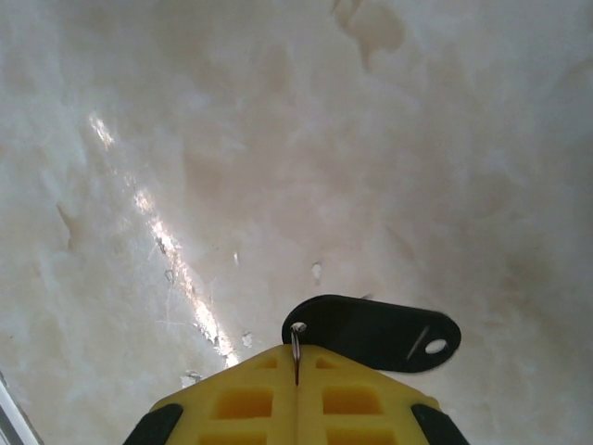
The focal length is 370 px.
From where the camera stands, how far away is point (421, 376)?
0.197 meters

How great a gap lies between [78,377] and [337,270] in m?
0.163

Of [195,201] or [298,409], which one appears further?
[195,201]

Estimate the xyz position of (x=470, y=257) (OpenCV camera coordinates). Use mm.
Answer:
(90, 16, 189)

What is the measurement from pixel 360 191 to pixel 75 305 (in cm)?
17.2

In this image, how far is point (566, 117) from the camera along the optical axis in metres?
0.179

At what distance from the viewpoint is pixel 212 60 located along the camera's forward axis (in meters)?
0.187

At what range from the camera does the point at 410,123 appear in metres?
0.184

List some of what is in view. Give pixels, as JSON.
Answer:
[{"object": "key", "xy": [371, 332]}]

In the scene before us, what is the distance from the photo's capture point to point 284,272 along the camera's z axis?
7.72 inches

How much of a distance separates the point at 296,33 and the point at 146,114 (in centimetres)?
8.8

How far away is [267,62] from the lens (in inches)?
7.32

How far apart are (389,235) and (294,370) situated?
12.7 centimetres

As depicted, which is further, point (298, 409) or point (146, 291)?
point (146, 291)

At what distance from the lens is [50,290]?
0.675 feet

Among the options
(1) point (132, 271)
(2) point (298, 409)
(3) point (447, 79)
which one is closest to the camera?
(2) point (298, 409)

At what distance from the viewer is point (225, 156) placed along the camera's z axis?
0.192m

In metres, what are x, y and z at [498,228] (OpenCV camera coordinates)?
(0.104, 0.001, 0.187)
